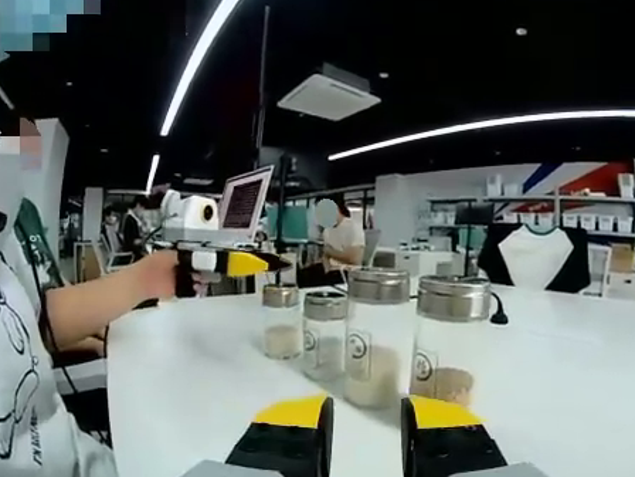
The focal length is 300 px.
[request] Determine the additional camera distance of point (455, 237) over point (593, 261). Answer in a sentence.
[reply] It's 3.49 meters deeper.
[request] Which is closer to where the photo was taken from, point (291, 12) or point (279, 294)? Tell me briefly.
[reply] Point (279, 294), by the look of it.
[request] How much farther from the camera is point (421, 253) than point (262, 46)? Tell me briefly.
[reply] Roughly 2.75 meters farther from the camera.
